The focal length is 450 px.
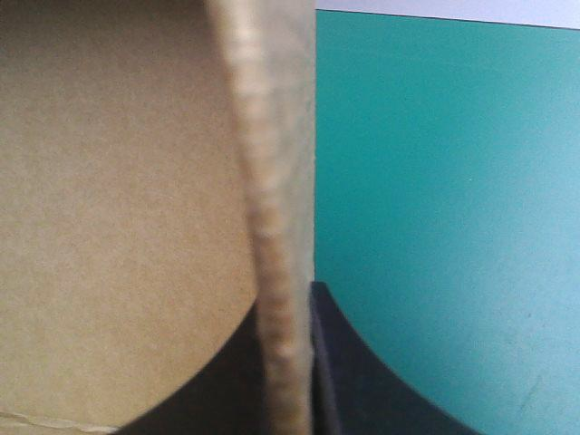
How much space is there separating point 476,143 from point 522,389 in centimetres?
19.1

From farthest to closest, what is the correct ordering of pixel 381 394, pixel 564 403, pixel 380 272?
pixel 380 272
pixel 564 403
pixel 381 394

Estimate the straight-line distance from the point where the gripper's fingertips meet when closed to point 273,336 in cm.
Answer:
3.3

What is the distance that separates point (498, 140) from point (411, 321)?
0.167 m

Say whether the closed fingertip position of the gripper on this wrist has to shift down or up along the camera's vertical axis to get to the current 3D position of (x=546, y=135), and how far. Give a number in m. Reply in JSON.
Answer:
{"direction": "up", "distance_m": 0.080}

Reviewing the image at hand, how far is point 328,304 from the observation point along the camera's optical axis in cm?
10.3

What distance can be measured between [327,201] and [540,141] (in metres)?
0.178

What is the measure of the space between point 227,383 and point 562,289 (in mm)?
300

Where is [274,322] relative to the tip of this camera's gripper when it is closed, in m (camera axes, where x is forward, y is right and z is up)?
(-0.027, -0.005, 0.006)

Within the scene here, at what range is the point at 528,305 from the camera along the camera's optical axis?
0.305 meters

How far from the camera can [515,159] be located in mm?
359

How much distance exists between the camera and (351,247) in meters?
0.378

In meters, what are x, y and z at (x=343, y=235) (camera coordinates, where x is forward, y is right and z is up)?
(0.387, 0.047, -0.034)

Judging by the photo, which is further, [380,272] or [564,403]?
[380,272]

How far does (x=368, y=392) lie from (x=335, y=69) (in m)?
0.453

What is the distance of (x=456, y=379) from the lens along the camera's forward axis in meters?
0.301

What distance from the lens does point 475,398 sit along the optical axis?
0.292m

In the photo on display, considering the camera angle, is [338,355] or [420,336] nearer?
[338,355]

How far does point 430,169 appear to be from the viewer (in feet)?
1.262

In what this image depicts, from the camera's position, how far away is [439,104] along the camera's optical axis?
0.413 m

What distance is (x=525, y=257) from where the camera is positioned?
1.049 ft

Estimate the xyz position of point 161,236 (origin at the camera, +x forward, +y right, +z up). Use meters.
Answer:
(0.182, -0.052, -0.016)

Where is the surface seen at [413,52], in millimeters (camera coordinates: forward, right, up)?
(456, 126, 146)

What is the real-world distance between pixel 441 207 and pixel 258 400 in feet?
1.059

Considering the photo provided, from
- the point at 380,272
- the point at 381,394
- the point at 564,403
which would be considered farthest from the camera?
the point at 380,272

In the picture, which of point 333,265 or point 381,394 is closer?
point 381,394

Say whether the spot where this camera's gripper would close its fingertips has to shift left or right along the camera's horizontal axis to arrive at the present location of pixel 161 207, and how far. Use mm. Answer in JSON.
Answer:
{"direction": "left", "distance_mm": 52}
